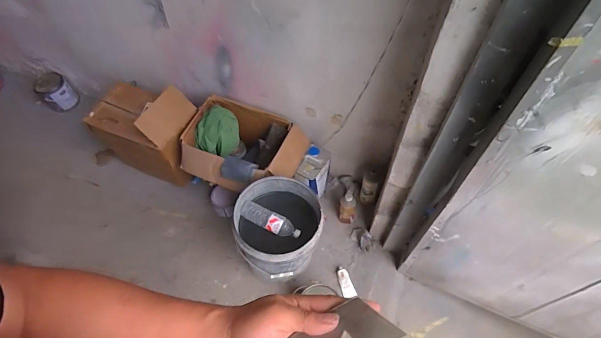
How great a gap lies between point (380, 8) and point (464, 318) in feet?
4.044

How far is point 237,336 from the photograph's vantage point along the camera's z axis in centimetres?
30.8

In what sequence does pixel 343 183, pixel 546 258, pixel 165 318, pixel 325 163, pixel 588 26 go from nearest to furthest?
pixel 165 318, pixel 588 26, pixel 546 258, pixel 325 163, pixel 343 183

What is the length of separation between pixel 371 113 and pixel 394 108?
3.61 inches

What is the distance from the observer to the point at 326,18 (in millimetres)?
1091

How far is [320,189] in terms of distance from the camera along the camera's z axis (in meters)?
1.509

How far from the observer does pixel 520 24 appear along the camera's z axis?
0.645 m

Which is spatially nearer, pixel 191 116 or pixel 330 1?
pixel 330 1

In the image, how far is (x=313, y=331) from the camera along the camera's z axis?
0.304m

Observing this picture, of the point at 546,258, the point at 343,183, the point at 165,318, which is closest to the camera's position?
the point at 165,318

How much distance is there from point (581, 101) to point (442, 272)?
0.809 metres

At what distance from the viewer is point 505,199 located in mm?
845

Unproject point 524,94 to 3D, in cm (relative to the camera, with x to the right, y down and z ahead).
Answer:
(43.2, -14.3, 64.3)

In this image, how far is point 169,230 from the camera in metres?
1.450

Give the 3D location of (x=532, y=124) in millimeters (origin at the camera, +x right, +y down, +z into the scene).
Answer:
(472, -90, 681)

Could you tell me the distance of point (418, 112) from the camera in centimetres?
93.5

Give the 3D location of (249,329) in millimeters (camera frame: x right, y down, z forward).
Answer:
(-46, 146, 304)

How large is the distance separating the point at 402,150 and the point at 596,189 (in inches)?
18.67

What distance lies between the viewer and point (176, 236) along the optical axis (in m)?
1.436

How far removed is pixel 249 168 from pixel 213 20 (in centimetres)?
56.3

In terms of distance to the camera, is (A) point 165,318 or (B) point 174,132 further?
(B) point 174,132

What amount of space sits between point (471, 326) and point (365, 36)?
120.6 centimetres

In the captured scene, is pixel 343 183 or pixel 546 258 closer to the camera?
pixel 546 258
